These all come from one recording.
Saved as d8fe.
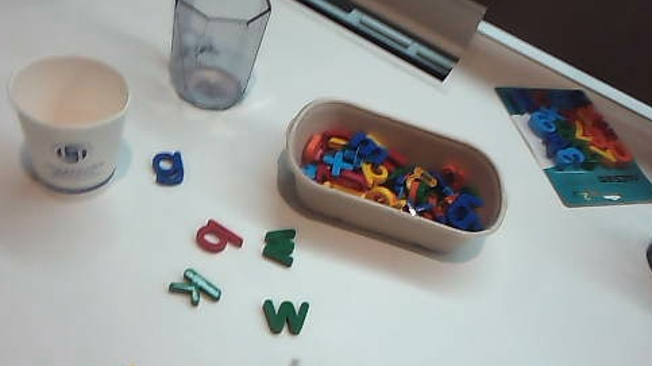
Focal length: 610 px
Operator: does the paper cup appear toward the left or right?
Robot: left
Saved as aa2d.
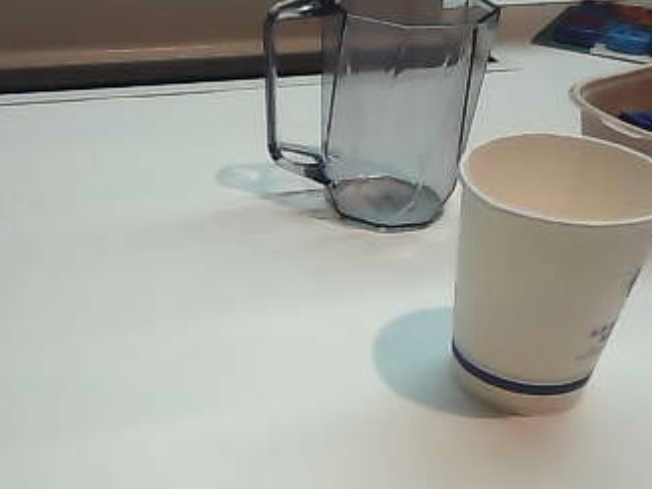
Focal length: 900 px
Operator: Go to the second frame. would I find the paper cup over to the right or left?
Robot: right
